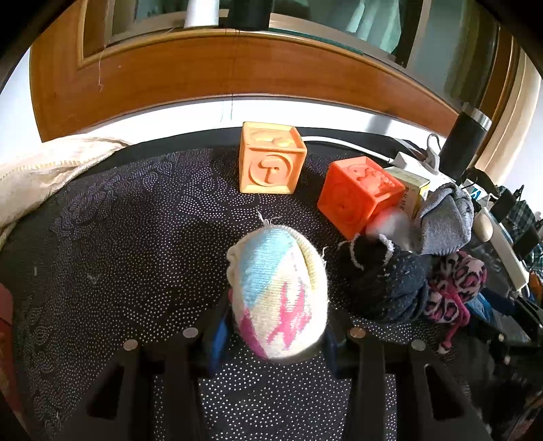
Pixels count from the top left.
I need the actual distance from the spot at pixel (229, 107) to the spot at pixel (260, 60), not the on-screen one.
About 8.9 cm, straight-line.
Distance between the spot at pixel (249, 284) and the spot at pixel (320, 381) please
About 8.1 cm apart.
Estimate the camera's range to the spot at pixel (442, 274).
Maybe 12.6 cm.
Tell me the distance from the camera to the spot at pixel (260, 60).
21.6 cm, roughly.
